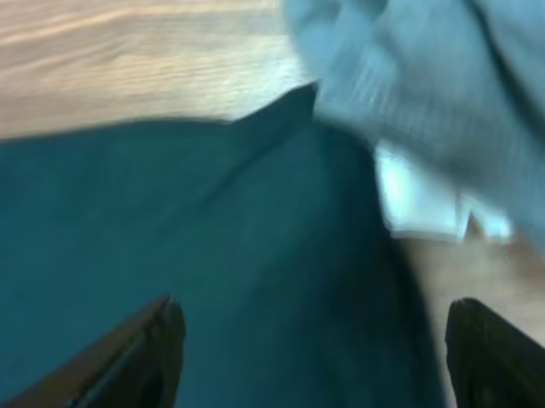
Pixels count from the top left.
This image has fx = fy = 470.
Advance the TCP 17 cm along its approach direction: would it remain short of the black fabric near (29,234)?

No.

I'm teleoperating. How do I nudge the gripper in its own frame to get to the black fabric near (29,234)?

Shift 14.1 cm left, 6.1 cm down and 11.7 cm forward.

